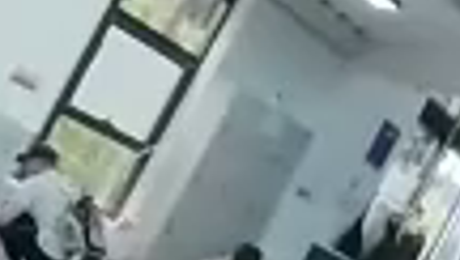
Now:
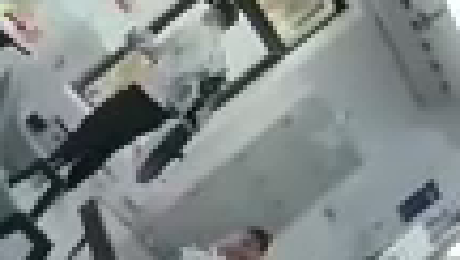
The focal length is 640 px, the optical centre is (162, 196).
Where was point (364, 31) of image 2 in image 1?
[262, 13]
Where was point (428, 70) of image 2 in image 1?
[336, 22]
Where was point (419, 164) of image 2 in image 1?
[367, 111]
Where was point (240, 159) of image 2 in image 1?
[198, 179]
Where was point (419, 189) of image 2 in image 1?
[377, 134]
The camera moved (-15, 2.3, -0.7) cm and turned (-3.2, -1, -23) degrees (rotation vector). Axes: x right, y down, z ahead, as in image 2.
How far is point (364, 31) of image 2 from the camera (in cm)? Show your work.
Match in image 1: (262, 13)
Lens distortion: too large to triangulate
Depth by eye ~ 440.4 cm
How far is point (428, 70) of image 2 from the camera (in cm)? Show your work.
Match in image 1: (336, 22)
Lens distortion: too large to triangulate
Depth by eye ~ 454.9 cm
